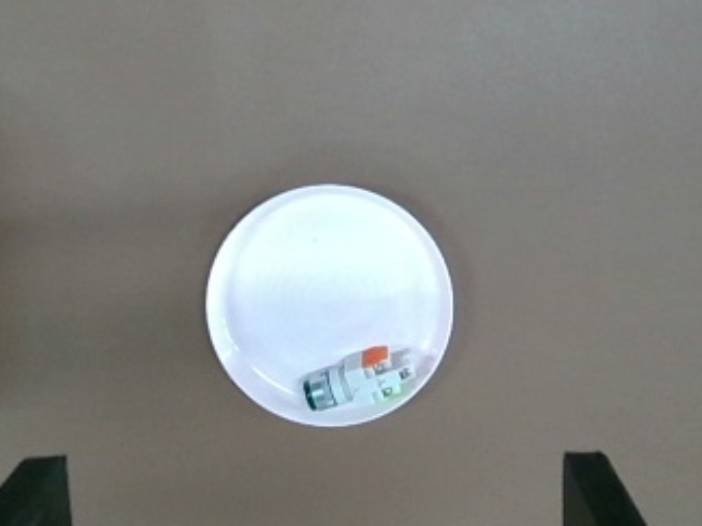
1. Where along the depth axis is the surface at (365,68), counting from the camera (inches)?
It's roughly 24.1 in from the lens.
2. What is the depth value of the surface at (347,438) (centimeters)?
It's roughly 67.2 cm from the lens.
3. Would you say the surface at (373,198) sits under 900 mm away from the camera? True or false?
True
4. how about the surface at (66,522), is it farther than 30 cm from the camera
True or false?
False
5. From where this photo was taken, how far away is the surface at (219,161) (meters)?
I'd estimate 0.632 m.
